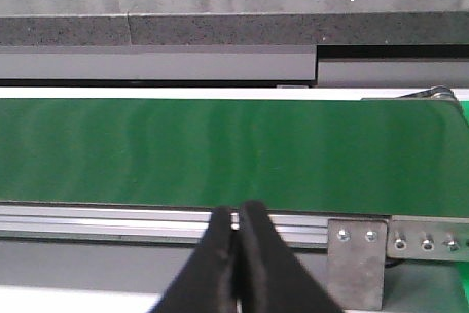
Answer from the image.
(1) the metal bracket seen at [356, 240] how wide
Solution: About 3.2 centimetres across.
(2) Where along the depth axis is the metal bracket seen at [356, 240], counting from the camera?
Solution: 29.6 centimetres or so.
